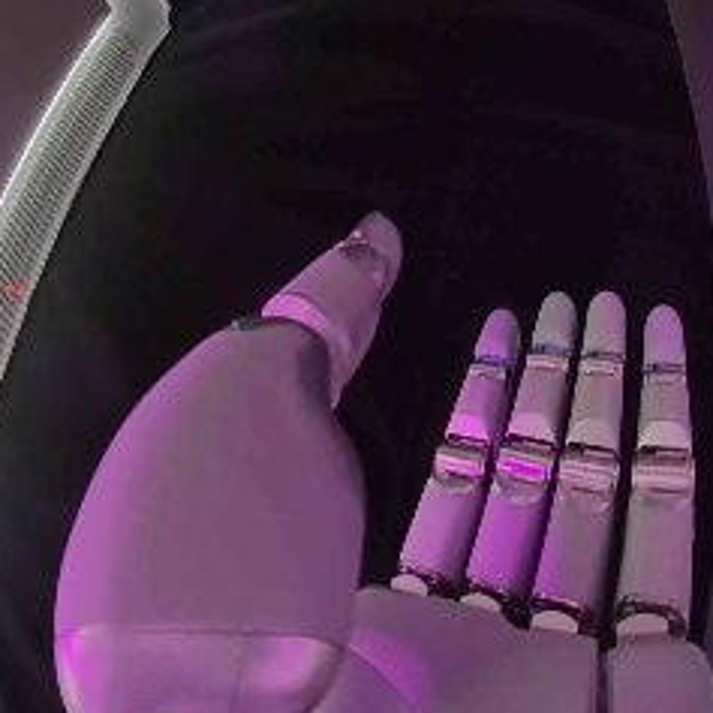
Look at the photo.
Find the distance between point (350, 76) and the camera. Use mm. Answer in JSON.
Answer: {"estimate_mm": 856}
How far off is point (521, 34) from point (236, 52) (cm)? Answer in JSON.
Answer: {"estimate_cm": 78.9}
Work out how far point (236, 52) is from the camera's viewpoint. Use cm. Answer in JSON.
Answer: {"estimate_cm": 105.1}
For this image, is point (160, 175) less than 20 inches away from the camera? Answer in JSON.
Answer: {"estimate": false}
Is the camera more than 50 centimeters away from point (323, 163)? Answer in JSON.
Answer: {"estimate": true}
